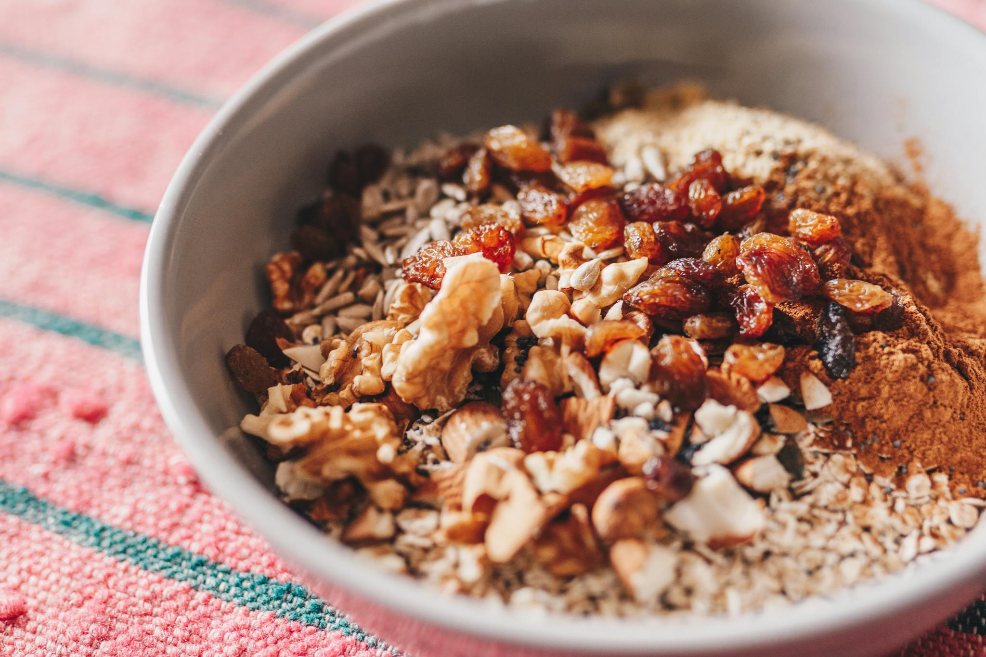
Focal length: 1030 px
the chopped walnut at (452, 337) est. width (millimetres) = 13
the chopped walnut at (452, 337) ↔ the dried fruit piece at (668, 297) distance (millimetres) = 34
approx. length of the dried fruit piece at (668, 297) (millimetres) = 14
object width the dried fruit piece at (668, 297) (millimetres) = 7
